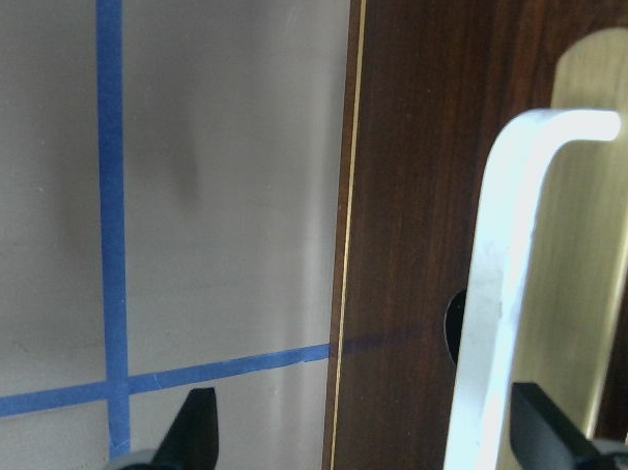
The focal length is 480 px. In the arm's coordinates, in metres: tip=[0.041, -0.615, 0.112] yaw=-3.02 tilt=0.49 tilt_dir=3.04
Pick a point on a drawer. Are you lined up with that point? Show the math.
Drawer: pixel (403, 180)
Where the gripper would land: (248, 290)
Offset right in the image ≈ 0.057 m
Offset up in the image ≈ 0.062 m
Image right, in the arm's axes = (cos(yaw), sin(yaw)) = (cos(-3.02), sin(-3.02)) = (-0.993, -0.121)
Image up, in the arm's axes = (-sin(yaw), cos(yaw)) = (0.121, -0.993)
Move = offset right × image right + offset up × image up = 0.057 × (-0.993, -0.121) + 0.062 × (0.121, -0.993) = (-0.049, -0.068) m
Target = tip + move = (0.041, -0.615) + (-0.049, -0.068) = (-0.008, -0.683) m
Distance to move = √((-0.049)² + (-0.068)²) = 0.084 m
Lined up (within 0.02 m)? 0.084 ≥ 0.02, so no
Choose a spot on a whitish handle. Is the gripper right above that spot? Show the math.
Whitish handle: pixel (490, 283)
Where the gripper would land: (248, 290)
Offset right in the image ≈ 0.015 m
Offset up in the image ≈ 0.050 m
Image right, in the arm's axes = (cos(yaw), sin(yaw)) = (cos(-3.02), sin(-3.02)) = (-0.993, -0.121)
Image up, in the arm's axes = (-sin(yaw), cos(yaw)) = (0.121, -0.993)
Move = offset right × image right + offset up × image up = 0.015 × (-0.993, -0.121) + 0.050 × (0.121, -0.993) = (-0.009, -0.051) m
Target = tip + move = (0.041, -0.615) + (-0.009, -0.051) = (0.032, -0.666) m
Distance to move = √((-0.009)² + (-0.051)²) = 0.052 m
Lined up (within 0.02 m)? 0.052 ≥ 0.02, so no
